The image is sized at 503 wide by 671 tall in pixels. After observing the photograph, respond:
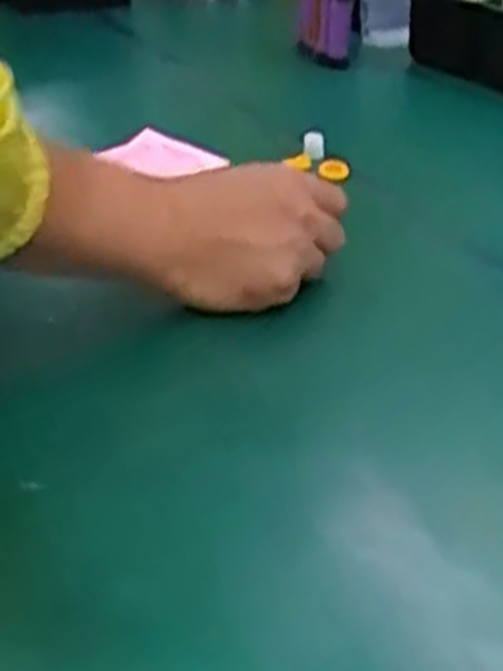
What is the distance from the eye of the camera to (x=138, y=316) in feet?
2.040

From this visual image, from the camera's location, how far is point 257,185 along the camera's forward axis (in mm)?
608

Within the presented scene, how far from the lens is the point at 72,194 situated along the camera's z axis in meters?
0.517

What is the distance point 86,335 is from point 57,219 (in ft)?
0.351

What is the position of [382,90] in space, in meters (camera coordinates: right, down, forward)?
(0.142, -0.262, 1.172)

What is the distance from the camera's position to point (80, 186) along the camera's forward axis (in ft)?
1.693

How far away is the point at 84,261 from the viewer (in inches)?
22.35

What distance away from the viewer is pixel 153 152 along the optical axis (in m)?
0.890

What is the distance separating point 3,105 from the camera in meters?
0.494

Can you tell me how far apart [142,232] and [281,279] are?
0.100 m

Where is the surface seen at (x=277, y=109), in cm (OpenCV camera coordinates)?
(3.1, -25.4, 123.7)

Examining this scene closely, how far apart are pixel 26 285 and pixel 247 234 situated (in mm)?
123

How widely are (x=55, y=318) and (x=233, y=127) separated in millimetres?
682

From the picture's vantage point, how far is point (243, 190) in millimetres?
606

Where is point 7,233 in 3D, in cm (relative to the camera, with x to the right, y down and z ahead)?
(-11.6, -4.7, 51.5)

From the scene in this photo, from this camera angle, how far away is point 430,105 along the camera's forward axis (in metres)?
1.137
